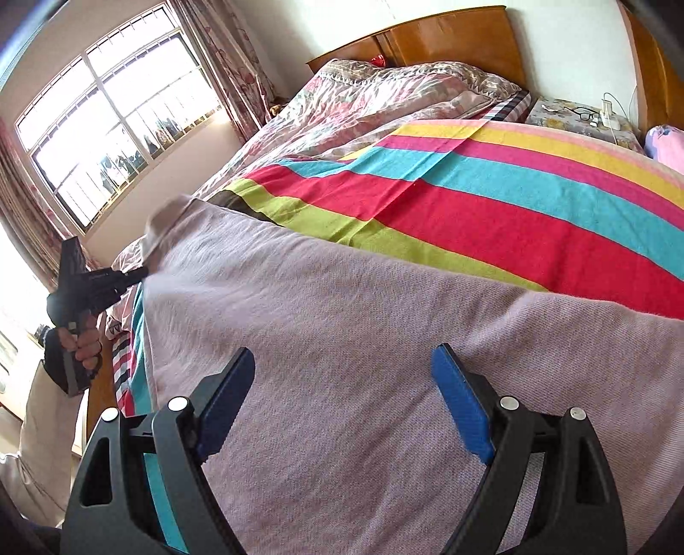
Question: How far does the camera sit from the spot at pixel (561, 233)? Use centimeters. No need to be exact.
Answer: About 13 centimeters.

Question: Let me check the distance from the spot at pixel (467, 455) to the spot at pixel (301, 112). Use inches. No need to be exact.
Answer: About 66 inches.

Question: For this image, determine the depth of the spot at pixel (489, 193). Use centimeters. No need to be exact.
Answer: About 18 centimeters.

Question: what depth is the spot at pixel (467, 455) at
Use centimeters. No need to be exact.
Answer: About 8 centimeters.

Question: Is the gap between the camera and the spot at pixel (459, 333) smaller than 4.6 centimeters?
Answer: No.

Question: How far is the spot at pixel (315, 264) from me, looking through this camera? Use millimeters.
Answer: About 177 millimeters.

